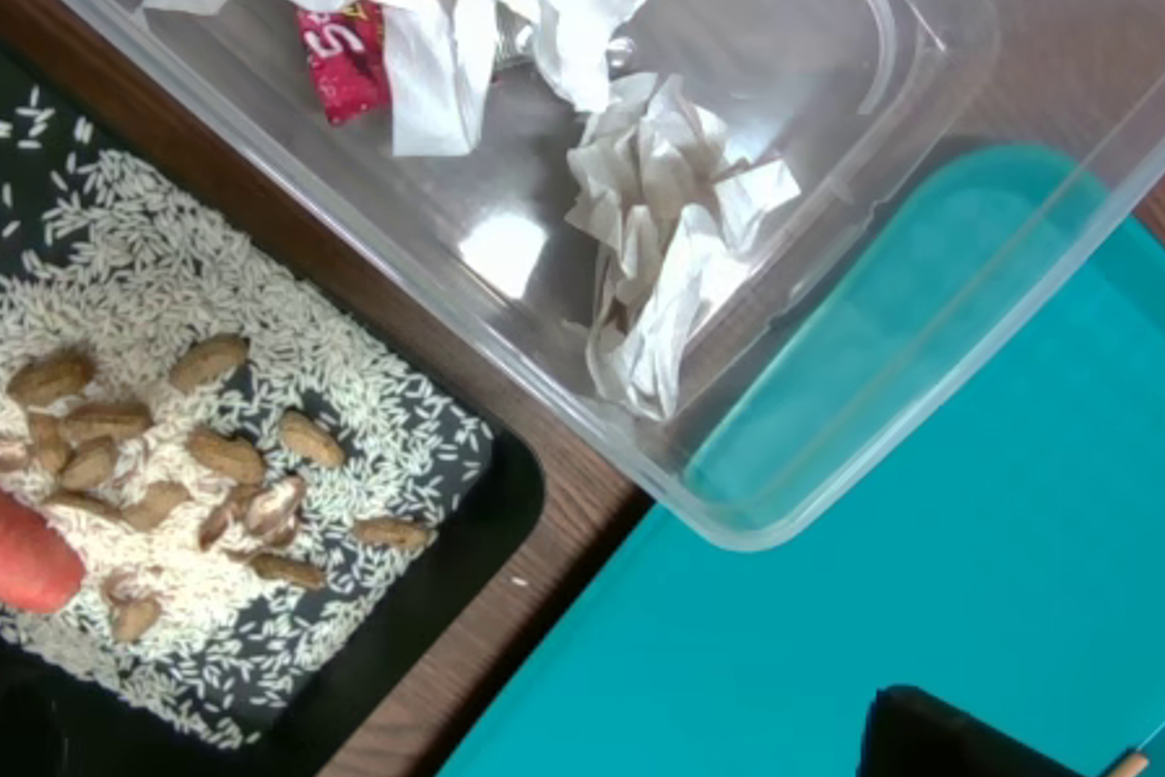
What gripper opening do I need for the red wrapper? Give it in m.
0.020

